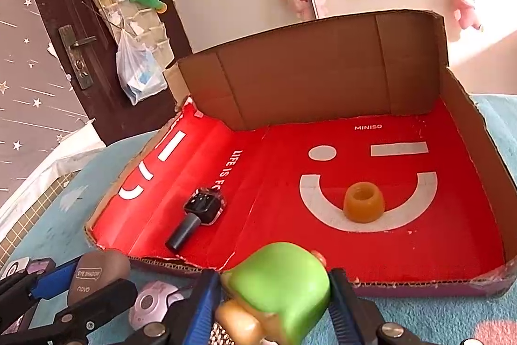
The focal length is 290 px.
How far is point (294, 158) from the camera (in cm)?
32.8
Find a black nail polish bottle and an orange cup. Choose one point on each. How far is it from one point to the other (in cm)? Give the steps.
Black nail polish bottle: pixel (197, 215), depth ≈ 27.9 cm
Orange cup: pixel (363, 201), depth ≈ 22.3 cm
Gap in the image plane ≈ 14.9 cm
Depth gap = 27.9 - 22.3 = 5.6 cm
Straight-line distance = √(gap in the image plane² + depth gap²) = √(14.9² + 5.6²) = 15.9 cm
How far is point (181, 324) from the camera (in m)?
0.079
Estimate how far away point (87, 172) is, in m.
0.544
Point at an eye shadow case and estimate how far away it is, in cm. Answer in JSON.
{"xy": [96, 281], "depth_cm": 15.0}
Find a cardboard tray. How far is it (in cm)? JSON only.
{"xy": [318, 66], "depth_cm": 32.4}
